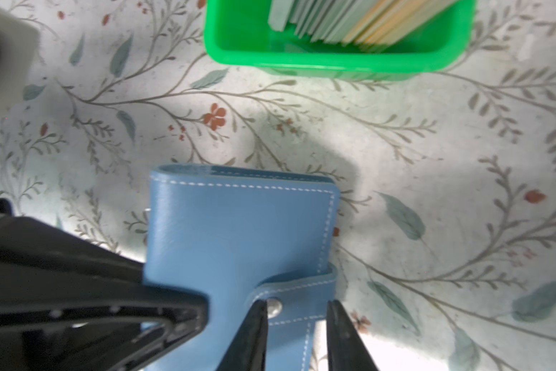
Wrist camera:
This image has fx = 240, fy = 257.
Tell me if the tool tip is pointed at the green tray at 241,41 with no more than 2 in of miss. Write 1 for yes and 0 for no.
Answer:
0
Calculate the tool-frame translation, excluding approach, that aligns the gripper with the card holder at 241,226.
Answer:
left 0.8 in and up 1.1 in
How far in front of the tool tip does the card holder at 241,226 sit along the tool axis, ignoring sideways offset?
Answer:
0.6 in
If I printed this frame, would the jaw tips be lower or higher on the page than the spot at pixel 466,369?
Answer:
higher
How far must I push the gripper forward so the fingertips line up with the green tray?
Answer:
2.5 in
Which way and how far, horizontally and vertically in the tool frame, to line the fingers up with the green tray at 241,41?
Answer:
left 0.9 in and up 3.5 in
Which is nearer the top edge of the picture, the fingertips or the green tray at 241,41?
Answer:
the green tray at 241,41
